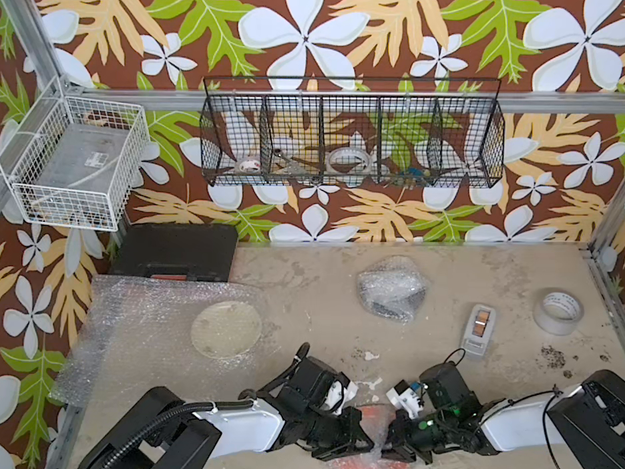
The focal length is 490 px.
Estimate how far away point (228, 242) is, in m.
1.194
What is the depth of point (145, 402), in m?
0.510
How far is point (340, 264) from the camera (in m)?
1.202
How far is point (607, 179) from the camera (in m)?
1.120
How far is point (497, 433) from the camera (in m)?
0.685
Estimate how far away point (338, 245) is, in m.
1.250
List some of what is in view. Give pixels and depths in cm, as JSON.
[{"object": "black plastic case", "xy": [189, 251], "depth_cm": 121.0}]
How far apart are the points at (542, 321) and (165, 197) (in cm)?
89.8
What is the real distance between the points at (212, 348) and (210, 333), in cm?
3.8
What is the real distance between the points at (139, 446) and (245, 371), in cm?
45.8
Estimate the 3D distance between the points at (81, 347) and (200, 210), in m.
0.411
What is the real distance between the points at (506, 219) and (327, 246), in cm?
45.1
